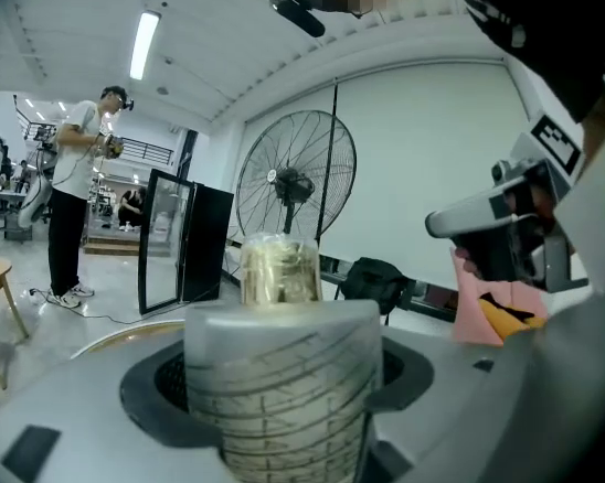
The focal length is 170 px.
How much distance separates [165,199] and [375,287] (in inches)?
63.71

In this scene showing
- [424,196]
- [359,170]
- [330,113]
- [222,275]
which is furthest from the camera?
[222,275]

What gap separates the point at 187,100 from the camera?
2.307m

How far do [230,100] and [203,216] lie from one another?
2861mm

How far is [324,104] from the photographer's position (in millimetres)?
1690

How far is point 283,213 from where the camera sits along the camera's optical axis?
908 mm

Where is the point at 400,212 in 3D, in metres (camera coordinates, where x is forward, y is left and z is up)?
(1.228, -0.774, 0.226)

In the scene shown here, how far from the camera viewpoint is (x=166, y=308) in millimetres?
1092

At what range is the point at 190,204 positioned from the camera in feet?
3.908

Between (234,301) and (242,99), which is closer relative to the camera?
(234,301)

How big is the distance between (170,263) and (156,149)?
643.4 cm

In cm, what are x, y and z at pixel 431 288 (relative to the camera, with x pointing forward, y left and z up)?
(108.2, -96.6, -34.9)

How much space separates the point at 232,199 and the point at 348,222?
1.125m

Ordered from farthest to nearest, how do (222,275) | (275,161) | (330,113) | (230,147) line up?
1. (230,147)
2. (222,275)
3. (330,113)
4. (275,161)

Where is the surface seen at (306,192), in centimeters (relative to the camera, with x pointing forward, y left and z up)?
(85.3, -2.3, 25.8)

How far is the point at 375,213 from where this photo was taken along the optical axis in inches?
53.22

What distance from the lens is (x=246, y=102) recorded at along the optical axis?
230.7 cm

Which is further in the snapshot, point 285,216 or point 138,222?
point 138,222

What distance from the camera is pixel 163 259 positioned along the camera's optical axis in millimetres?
1061

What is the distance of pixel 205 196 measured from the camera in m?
1.283

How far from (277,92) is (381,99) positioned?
1516 mm

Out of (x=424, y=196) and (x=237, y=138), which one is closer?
(x=424, y=196)

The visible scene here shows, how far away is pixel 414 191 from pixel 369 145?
0.600m
